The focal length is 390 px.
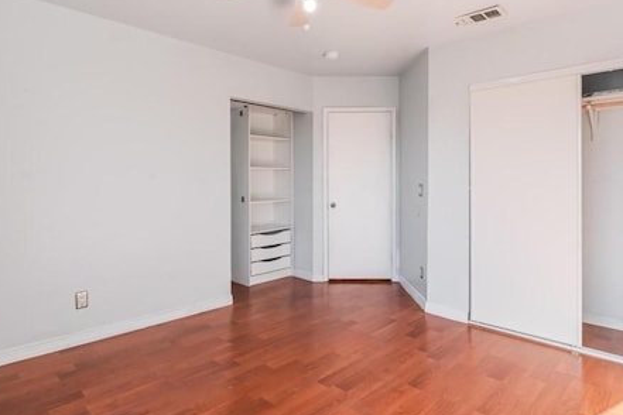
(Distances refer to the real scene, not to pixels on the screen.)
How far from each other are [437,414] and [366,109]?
132 inches

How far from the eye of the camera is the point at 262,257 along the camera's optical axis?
475cm

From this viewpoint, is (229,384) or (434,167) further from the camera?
(434,167)

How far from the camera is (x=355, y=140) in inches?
186

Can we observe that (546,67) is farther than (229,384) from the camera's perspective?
Yes

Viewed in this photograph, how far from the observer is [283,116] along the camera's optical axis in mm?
5016

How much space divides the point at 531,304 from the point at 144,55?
3714mm

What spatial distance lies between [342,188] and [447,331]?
203 cm

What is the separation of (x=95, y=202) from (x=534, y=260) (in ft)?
11.3

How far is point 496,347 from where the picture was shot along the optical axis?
3.05m

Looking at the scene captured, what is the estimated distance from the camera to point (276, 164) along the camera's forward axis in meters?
5.08

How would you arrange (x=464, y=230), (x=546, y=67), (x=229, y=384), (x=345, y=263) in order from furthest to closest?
(x=345, y=263) → (x=464, y=230) → (x=546, y=67) → (x=229, y=384)

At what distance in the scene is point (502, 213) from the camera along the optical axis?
10.9 feet

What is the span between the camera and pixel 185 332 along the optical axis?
128 inches

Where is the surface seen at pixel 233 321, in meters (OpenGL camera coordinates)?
(-0.69, -0.99, -3.53)

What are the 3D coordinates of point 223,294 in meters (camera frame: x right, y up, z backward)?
(-0.87, -0.85, -3.92)

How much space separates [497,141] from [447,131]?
1.46 feet

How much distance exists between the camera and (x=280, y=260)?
499cm

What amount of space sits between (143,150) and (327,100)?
2.32 m

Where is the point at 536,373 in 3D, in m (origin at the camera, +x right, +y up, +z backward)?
(1.43, -1.06, -2.67)

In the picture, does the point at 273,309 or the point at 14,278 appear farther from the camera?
the point at 273,309

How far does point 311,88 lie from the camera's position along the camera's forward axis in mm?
4673

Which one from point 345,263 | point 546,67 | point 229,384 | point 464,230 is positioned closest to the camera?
point 229,384
